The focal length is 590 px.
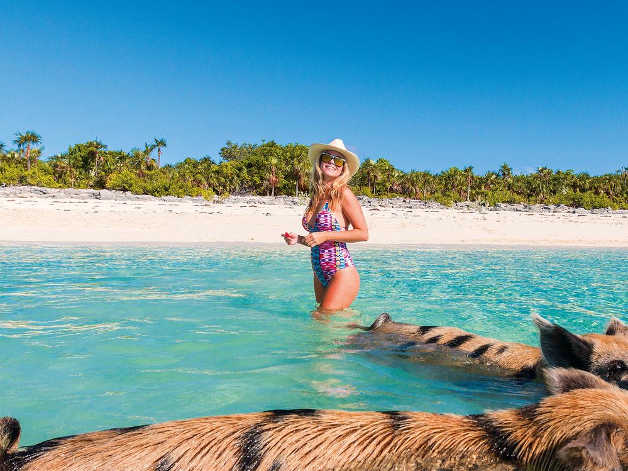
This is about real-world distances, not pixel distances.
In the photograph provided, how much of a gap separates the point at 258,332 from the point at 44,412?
3.28 m

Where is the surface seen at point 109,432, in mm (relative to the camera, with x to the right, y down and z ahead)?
(-930, 917, 2786)

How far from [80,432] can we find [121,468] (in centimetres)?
163

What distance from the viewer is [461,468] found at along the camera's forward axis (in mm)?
2498

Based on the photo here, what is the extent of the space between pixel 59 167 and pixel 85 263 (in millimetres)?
66407

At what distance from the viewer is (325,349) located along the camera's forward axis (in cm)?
635

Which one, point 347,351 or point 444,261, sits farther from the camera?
point 444,261

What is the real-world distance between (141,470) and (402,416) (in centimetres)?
118

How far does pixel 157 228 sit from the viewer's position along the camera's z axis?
29894 millimetres

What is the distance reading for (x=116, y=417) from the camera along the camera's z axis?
4110 millimetres

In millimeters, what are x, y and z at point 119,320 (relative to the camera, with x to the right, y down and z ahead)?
(-2537, 1153, 8109)

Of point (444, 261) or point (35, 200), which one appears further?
point (35, 200)

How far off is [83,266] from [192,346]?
429 inches

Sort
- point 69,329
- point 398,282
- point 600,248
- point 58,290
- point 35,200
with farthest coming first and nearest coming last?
point 35,200
point 600,248
point 398,282
point 58,290
point 69,329

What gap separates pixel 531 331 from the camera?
304 inches

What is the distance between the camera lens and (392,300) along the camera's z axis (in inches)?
430

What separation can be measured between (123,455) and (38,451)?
41 cm

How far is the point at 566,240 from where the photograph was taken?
3097 cm

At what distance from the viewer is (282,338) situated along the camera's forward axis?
6974 millimetres

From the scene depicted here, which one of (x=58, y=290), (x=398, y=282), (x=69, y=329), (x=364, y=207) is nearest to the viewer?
(x=69, y=329)

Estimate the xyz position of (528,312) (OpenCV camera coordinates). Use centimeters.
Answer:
(361, 128, 939)

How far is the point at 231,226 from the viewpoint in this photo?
32.5 m

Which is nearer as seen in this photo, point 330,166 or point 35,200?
point 330,166
